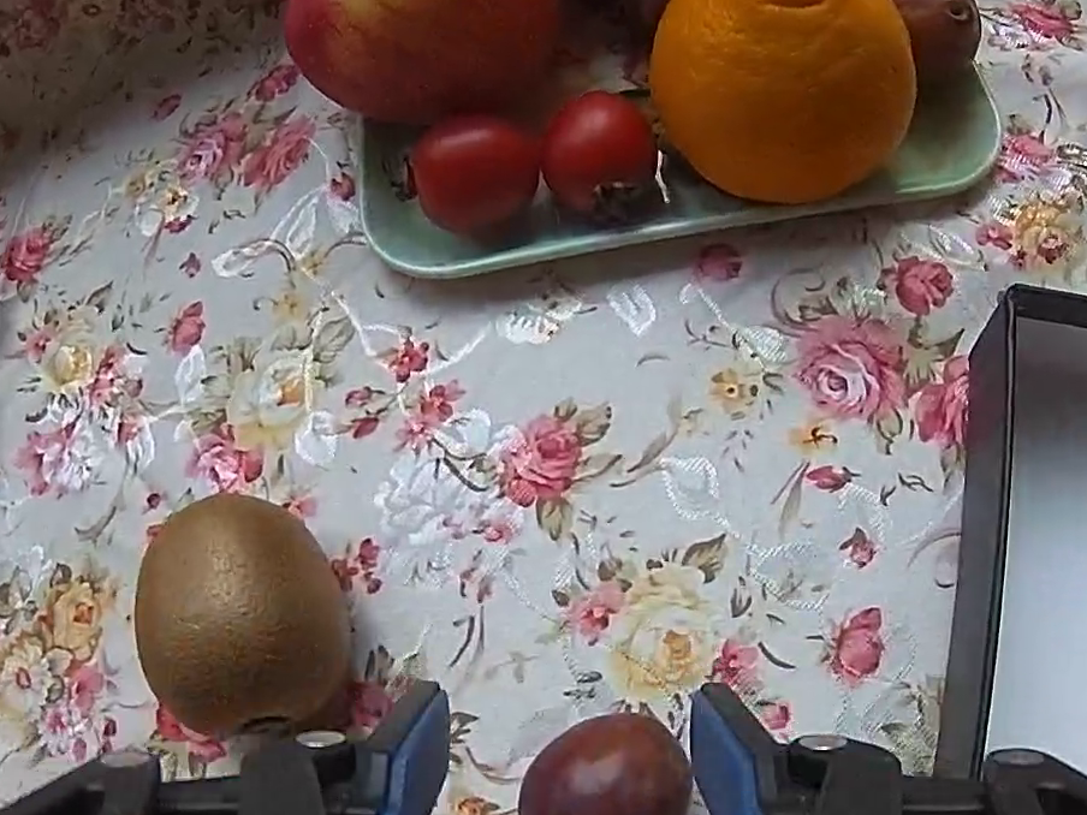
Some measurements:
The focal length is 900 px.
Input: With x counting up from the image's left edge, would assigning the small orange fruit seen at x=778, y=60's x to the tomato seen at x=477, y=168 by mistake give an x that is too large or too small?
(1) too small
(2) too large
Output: 2
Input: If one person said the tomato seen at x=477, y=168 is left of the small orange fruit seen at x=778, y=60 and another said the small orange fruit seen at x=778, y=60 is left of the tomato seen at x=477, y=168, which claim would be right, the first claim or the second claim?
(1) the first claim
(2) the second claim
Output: 1
